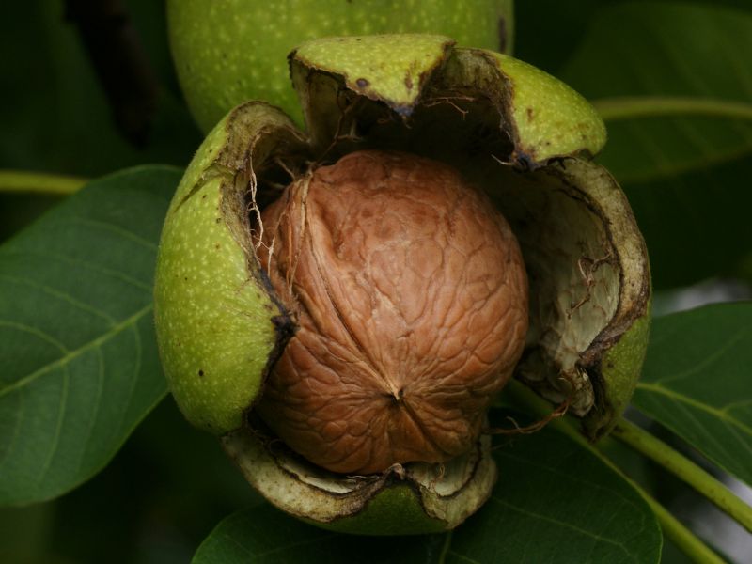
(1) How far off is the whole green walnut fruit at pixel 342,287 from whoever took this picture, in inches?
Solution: about 6.8 in
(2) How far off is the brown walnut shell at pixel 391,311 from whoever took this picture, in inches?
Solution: about 6.7 in
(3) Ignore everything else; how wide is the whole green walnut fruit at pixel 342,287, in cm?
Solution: about 5.3 cm
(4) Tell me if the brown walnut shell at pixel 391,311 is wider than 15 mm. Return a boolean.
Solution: true
